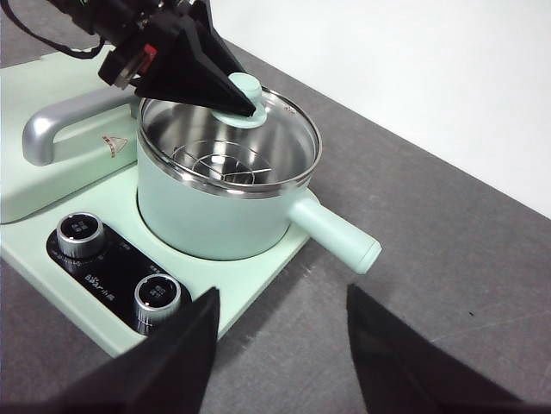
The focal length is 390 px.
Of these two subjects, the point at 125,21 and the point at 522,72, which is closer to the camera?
the point at 125,21

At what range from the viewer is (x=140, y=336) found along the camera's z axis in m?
0.281

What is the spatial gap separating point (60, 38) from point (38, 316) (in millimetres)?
491

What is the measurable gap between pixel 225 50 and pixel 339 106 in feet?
1.402

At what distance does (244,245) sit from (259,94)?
127 millimetres

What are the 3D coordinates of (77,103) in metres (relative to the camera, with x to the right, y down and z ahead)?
(-0.174, -0.087, 0.331)

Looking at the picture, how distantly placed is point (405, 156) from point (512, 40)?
0.717 feet

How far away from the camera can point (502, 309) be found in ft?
1.544

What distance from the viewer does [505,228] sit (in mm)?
588

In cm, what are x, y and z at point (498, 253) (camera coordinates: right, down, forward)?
(29.9, 6.6, 54.2)

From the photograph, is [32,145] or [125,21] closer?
[125,21]

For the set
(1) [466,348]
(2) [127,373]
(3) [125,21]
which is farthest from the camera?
(1) [466,348]

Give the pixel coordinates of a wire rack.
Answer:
[219, 163]

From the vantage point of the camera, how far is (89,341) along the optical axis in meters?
0.322

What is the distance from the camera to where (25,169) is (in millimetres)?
316

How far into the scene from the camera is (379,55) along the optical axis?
25.86 inches

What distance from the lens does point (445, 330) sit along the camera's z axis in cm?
42.6

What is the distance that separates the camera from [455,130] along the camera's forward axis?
2.144ft
